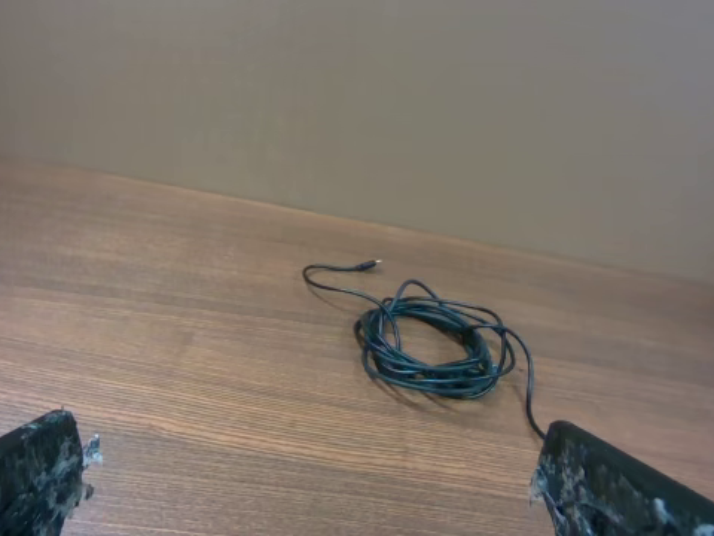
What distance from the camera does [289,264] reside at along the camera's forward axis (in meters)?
0.49

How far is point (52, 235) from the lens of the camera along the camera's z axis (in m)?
0.44

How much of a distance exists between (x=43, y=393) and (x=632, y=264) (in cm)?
69.7

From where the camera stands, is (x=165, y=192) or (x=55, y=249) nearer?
(x=55, y=249)

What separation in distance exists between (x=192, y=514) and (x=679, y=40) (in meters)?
0.64

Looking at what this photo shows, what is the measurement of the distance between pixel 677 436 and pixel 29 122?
0.74 meters

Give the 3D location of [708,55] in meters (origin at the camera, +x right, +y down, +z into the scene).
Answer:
(0.377, -0.228, 0.548)

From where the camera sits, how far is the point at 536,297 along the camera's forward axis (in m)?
0.56

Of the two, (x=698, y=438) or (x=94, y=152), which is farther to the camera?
(x=94, y=152)

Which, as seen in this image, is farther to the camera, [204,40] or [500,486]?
[204,40]

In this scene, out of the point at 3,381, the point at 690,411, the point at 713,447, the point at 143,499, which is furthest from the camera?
the point at 690,411

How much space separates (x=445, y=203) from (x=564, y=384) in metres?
0.28

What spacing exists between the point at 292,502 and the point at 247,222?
1.156 ft

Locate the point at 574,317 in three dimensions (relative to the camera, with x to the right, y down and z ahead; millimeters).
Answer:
(230, 53, 531)

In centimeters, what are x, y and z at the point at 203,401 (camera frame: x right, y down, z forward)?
(-10.3, 8.9, 31.3)

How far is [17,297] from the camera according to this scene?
1.167 ft

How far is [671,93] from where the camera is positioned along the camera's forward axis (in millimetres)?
567

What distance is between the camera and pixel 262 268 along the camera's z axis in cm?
47.3

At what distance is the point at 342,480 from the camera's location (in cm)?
28.8

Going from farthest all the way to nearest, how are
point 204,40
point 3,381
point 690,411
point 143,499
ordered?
1. point 204,40
2. point 690,411
3. point 3,381
4. point 143,499

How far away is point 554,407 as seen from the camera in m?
0.40

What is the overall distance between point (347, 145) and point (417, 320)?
0.24 meters

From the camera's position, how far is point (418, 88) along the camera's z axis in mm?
555
